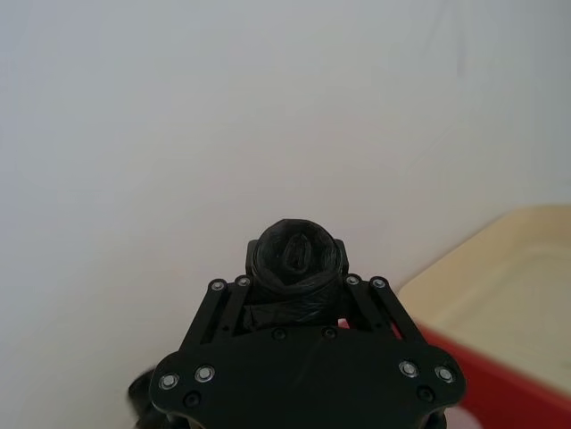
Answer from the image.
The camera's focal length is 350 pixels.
From this vantage point, how far off is the surface at 231,330?
13.9 cm

In terms of depth, which comes first from the camera: the surface at 454,164 or the surface at 148,120?
the surface at 148,120

For this image, determine the depth of the surface at 267,351.
11.5 cm

Which is the far one, the surface at 341,147 or the surface at 202,323?
the surface at 341,147

